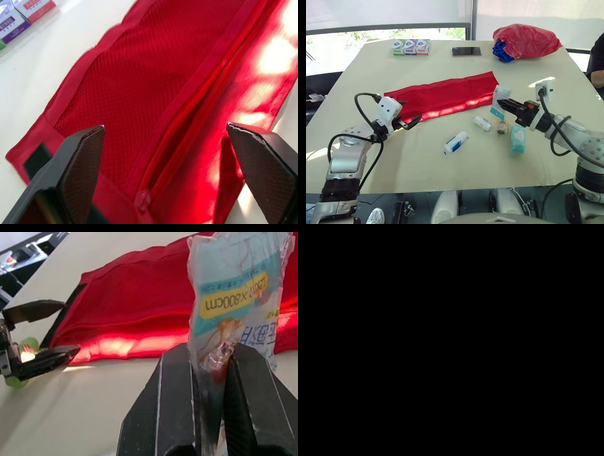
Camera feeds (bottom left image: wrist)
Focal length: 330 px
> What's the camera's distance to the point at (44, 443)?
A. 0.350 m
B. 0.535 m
A.
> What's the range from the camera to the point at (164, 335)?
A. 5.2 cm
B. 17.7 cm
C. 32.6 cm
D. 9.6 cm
C.
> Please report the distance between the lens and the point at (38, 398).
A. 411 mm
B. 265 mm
A.
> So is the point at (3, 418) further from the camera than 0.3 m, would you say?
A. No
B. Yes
B.
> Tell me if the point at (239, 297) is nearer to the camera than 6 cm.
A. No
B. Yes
A.
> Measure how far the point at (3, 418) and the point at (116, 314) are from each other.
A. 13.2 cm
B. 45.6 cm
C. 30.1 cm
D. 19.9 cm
D.
